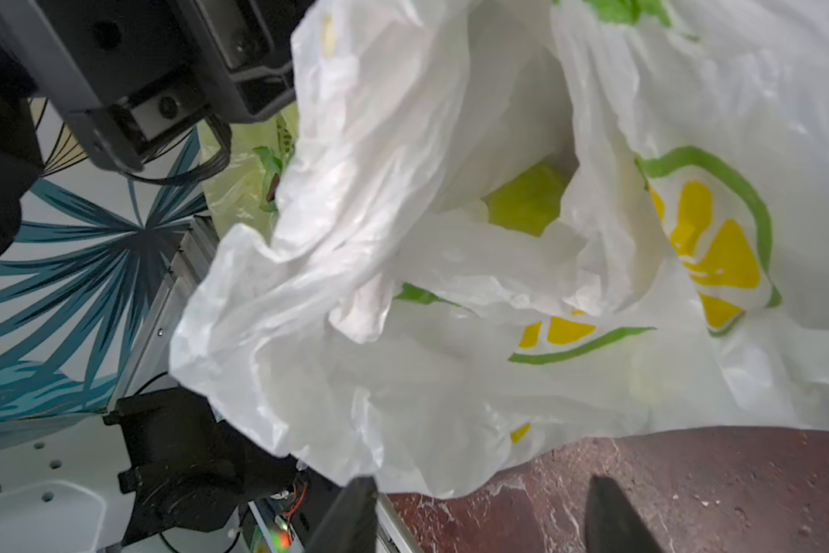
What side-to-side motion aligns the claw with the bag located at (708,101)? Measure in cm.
4 right
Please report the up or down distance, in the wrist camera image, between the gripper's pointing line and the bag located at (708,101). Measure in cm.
6 up
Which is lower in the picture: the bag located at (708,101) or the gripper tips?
the gripper tips
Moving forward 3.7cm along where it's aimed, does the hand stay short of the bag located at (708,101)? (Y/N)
N
